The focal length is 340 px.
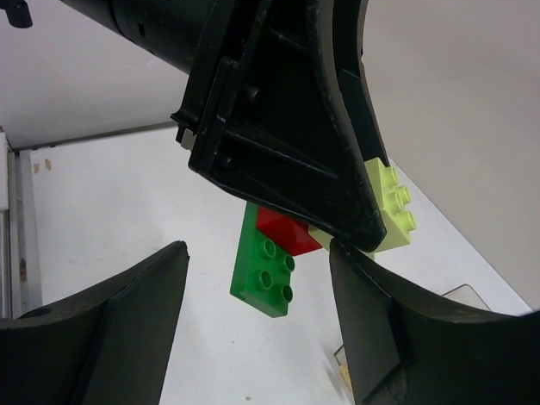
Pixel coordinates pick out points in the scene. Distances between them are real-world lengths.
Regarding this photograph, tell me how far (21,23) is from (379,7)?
0.697m

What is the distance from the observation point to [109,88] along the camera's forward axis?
0.685 m

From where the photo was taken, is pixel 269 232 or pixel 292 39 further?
pixel 269 232

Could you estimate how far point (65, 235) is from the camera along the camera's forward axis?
52.0cm

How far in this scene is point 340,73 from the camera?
0.171 metres

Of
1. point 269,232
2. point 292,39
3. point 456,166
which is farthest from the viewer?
point 456,166

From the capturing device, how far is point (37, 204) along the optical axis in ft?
1.798

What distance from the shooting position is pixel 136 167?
634 mm

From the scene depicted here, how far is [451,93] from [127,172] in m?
0.600

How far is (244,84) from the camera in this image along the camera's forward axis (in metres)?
0.125

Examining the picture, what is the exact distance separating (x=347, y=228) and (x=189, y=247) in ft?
1.408

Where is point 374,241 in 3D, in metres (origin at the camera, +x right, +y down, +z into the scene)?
(0.045, 0.017, 0.146)

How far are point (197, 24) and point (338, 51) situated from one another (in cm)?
7.0

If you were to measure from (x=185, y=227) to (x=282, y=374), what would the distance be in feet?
0.885

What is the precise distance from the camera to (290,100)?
0.430 feet

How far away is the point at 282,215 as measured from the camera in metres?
0.155

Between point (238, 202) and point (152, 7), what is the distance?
48.0 cm

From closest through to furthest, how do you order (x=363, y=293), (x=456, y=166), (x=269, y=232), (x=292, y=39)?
(x=363, y=293) < (x=292, y=39) < (x=269, y=232) < (x=456, y=166)

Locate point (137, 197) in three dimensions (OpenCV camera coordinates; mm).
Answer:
(-230, -8, 588)

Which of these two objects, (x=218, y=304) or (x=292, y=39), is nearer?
(x=292, y=39)

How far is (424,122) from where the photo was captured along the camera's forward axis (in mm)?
664

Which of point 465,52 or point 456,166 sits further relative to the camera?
point 456,166

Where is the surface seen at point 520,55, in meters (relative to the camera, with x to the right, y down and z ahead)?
(0.362, -0.212, 0.486)
